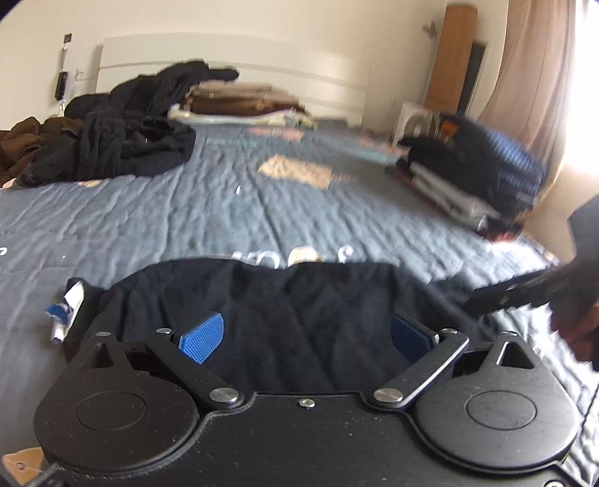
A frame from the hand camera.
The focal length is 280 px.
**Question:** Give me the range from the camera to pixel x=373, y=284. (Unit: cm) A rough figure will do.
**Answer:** Depth: 34 cm.

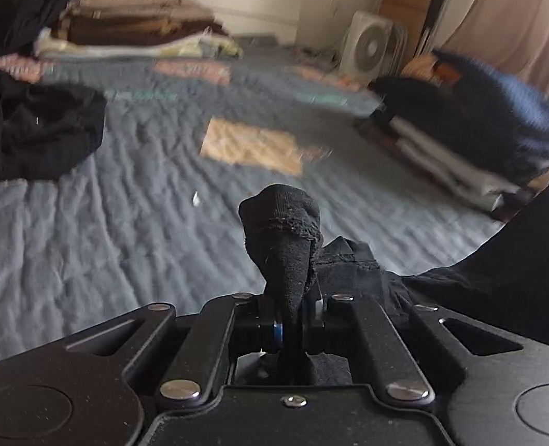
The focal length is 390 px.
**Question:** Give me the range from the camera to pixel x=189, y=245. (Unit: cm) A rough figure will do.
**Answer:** Depth: 45 cm.

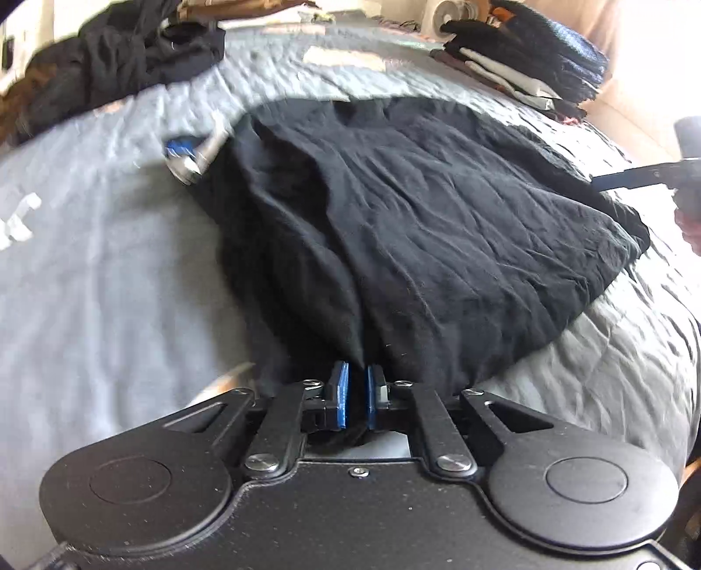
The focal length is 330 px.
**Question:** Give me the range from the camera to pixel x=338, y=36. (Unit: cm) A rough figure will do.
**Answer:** Depth: 87 cm.

